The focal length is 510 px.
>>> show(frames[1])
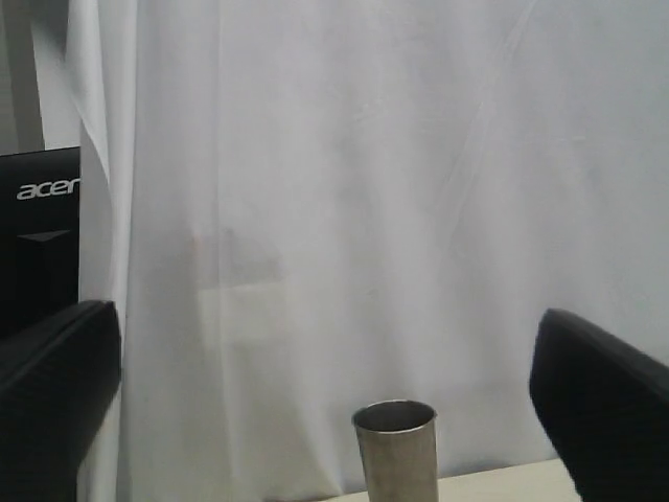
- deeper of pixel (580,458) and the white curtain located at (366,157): The white curtain located at (366,157).
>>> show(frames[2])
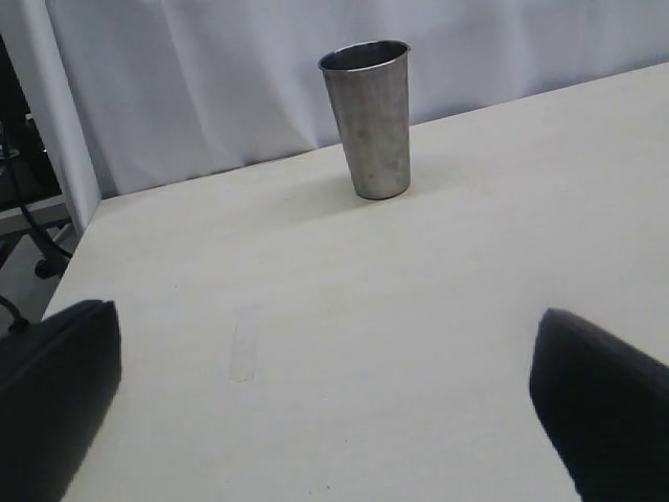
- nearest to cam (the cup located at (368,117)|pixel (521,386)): Pixel (521,386).
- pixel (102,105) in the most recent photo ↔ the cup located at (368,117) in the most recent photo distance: 14 inches.
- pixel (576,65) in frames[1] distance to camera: 29 inches.
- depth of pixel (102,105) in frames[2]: 25 inches.
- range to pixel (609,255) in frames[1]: 29 inches.
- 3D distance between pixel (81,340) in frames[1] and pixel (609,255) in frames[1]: 30 inches.
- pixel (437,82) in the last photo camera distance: 27 inches.
